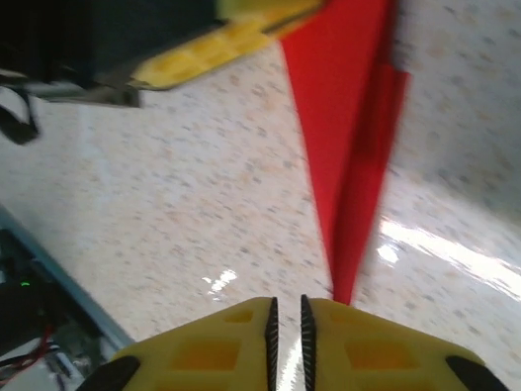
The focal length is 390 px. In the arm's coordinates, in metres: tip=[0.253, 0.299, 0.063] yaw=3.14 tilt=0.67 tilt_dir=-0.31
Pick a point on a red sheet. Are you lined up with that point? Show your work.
Red sheet: pixel (347, 91)
Where the gripper would land if lowered straight down: (385, 236)
Error right in the image ≈ -0.014 m
Error up in the image ≈ 0.049 m
Image right, in the arm's axes = (cos(yaw), sin(yaw)) = (cos(3.14), sin(3.14)) = (-1.000, 0.002)
Image up, in the arm's axes = (-sin(yaw), cos(yaw)) = (-0.002, -1.000)
Move = error right × image right + error up × image up = -0.014 × (-1.000, 0.002) + 0.049 × (-0.002, -1.000) = (0.014, -0.049) m
Target = tip + move = (0.253, 0.299) + (0.014, -0.049) = (0.267, 0.250) m
Length of the move = √(0.014² + (-0.049)²) = 0.051 m
Lined up (within 0.02 m)? 0.051 ≥ 0.02, so no
